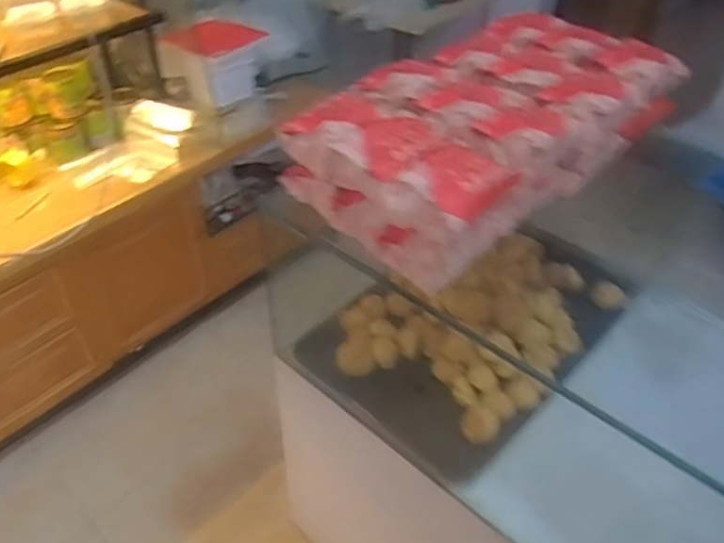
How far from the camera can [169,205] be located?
181.1 cm

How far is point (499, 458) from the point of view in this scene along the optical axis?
98.4cm

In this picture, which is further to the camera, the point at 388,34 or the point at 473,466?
the point at 388,34

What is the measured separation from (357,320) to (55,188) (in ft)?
3.149

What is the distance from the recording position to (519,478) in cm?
95.9

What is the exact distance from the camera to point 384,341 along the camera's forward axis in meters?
1.149

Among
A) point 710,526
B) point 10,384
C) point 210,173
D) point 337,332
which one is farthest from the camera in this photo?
point 210,173

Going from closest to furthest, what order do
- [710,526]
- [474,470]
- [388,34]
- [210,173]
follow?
[710,526]
[474,470]
[210,173]
[388,34]

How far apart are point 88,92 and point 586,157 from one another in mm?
1432

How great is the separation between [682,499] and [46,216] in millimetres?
1508

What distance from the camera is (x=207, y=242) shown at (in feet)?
6.421

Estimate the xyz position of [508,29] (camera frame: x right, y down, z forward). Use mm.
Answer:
(257, -429, 1127)

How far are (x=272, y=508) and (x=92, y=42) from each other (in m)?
1.250

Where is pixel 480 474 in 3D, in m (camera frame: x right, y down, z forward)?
(0.177, 0.309, 0.972)

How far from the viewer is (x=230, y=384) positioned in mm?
1914

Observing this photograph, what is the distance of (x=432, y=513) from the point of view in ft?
3.409

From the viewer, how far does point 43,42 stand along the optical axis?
1437mm

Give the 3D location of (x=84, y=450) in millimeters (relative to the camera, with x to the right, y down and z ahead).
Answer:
(-783, 502, 1713)

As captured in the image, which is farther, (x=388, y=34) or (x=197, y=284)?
(x=388, y=34)

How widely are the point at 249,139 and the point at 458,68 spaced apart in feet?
3.053

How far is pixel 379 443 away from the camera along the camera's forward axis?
106.1 centimetres

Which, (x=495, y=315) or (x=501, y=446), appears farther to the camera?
(x=495, y=315)

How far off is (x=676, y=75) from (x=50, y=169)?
57.60 inches
